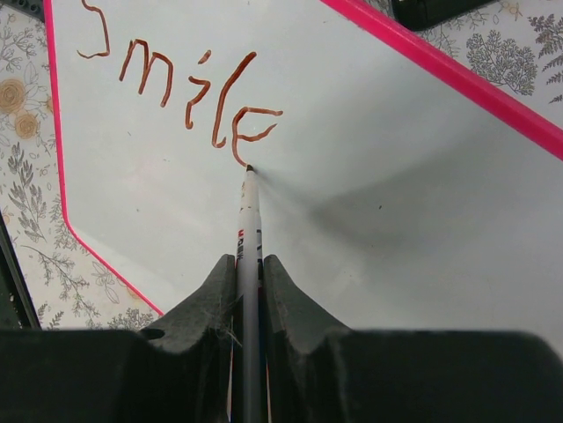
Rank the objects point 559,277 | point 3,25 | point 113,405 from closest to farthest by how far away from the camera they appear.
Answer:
point 113,405 < point 559,277 < point 3,25

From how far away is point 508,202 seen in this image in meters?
0.134

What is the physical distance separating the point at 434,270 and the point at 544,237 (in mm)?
41

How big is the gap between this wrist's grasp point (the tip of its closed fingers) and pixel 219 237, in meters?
0.088

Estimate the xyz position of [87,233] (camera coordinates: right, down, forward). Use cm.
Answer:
(-18.0, 2.1, 33.8)

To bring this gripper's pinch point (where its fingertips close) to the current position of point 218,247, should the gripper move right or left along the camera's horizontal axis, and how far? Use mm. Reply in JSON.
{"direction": "left", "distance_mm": 28}

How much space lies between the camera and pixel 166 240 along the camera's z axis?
0.269 m

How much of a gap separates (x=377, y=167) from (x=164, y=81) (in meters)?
0.111

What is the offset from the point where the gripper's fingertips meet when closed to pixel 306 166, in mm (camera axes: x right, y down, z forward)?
(23, -40, 20)

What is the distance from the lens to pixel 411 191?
5.95 inches

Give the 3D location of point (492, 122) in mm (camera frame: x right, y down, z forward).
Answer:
(65, -28, 123)

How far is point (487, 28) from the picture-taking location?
0.374 meters

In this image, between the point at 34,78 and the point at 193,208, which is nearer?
the point at 193,208

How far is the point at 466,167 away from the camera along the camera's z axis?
136mm

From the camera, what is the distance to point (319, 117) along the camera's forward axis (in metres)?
0.153

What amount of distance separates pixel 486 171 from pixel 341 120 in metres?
0.053

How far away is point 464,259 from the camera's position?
0.504 ft

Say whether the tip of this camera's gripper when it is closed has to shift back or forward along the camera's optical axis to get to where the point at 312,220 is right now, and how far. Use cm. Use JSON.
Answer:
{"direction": "forward", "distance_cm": 3.4}

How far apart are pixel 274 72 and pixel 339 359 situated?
0.137 metres

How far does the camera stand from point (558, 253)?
136 mm

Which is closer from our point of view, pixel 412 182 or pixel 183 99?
pixel 412 182

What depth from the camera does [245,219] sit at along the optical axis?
0.151 metres

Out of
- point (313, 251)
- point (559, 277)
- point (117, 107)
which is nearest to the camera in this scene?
point (559, 277)

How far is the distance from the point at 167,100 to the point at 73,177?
0.151m

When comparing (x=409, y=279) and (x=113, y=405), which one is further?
(x=409, y=279)

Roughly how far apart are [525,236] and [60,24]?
24.2cm

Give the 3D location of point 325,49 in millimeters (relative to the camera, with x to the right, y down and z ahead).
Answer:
(15, -57, 137)
